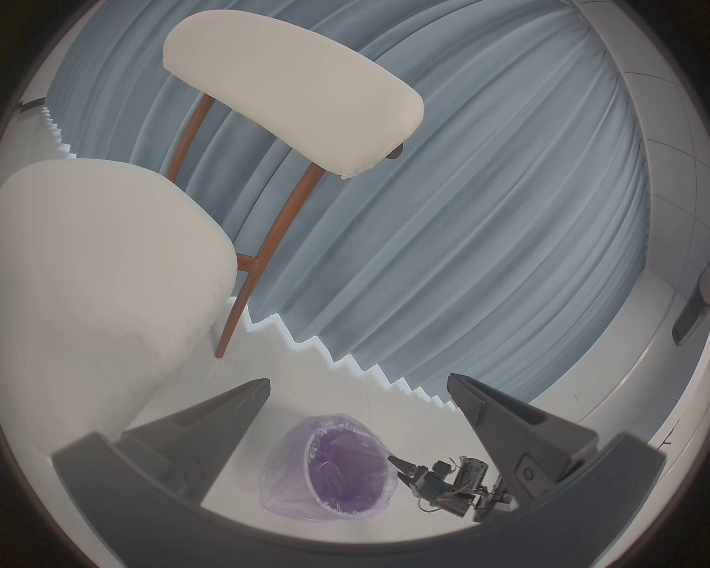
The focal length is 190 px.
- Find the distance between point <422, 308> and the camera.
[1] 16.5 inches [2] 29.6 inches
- 2
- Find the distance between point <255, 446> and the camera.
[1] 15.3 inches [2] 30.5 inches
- 1
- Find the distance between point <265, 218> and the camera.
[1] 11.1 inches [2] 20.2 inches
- 2
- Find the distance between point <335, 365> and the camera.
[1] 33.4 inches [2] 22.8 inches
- 1
